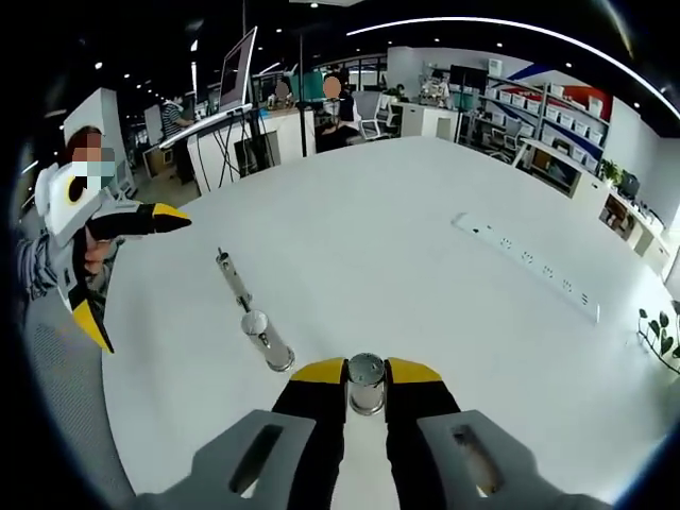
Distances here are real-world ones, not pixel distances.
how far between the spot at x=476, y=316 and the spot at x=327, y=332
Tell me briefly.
Approximately 0.15 metres.
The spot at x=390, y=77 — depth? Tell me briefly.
Roughly 4.18 metres.
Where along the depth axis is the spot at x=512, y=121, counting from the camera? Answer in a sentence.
I'd estimate 3.11 metres.
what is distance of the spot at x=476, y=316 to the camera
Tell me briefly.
Roughly 0.20 metres.
